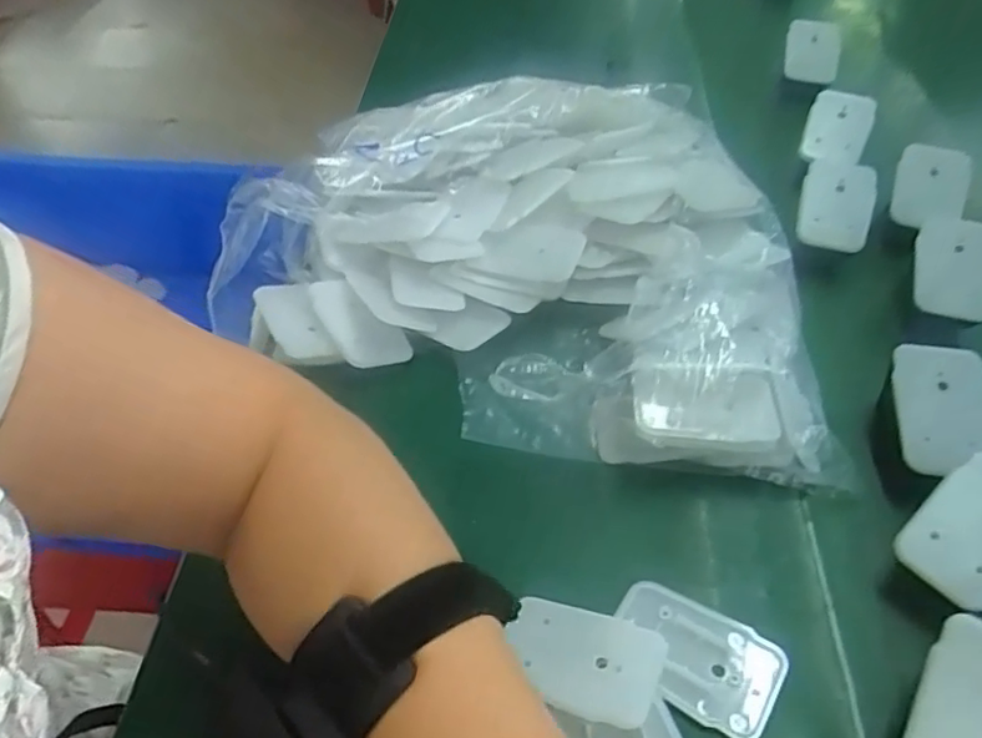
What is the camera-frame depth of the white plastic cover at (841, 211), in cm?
47.8
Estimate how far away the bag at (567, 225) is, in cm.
43.8
